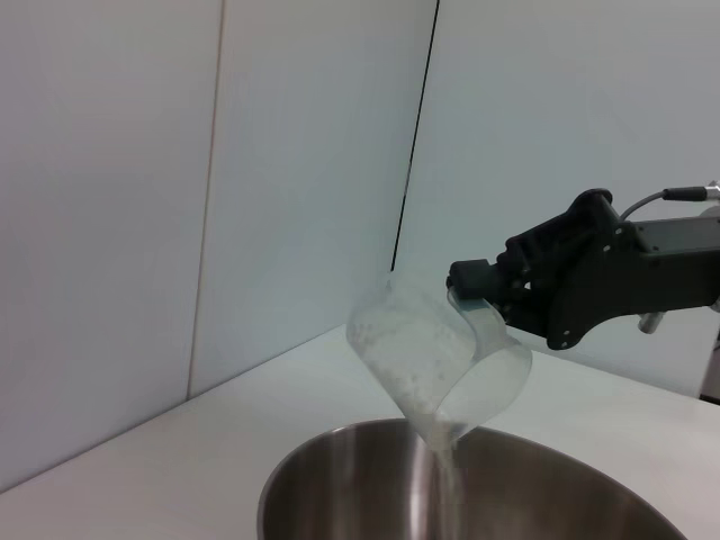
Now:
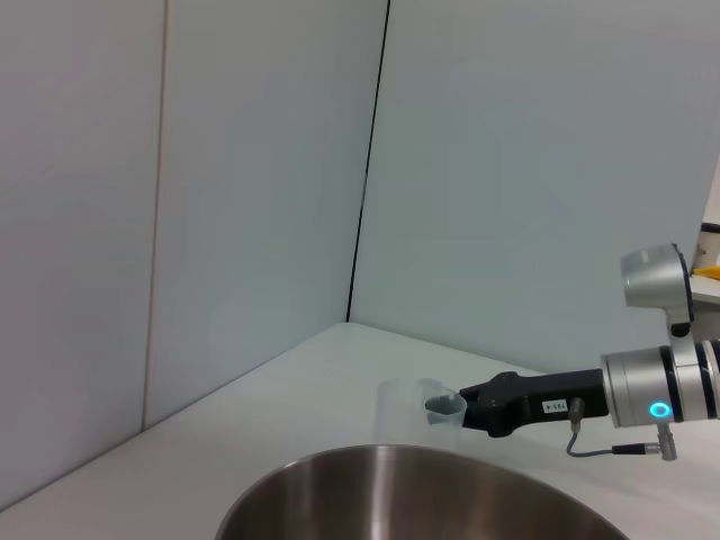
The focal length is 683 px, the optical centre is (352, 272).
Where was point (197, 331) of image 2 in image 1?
[244, 305]
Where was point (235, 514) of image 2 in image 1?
[282, 472]
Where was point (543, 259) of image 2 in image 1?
hidden
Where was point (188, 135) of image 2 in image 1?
[245, 114]
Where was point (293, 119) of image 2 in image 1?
[345, 103]
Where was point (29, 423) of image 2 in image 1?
[86, 382]
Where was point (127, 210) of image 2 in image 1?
[185, 184]
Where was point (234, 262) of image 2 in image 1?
[282, 241]
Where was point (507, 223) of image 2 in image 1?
[554, 215]
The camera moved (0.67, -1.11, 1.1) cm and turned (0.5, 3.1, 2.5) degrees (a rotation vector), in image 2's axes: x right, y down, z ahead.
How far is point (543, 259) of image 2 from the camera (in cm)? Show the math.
Same point in image 1: hidden, so can't triangulate
Estimated depth ≈ 82.3 cm
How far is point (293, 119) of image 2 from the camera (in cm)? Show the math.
Same point in image 1: (345, 103)
Lens distortion: small
Corrected for the turn = (345, 103) rotated by (-0.5, -3.1, -2.5) degrees = (301, 110)
Disparity in y = 110 − 119 = -9 px, too small to triangulate
Estimated depth ≈ 69.8 cm
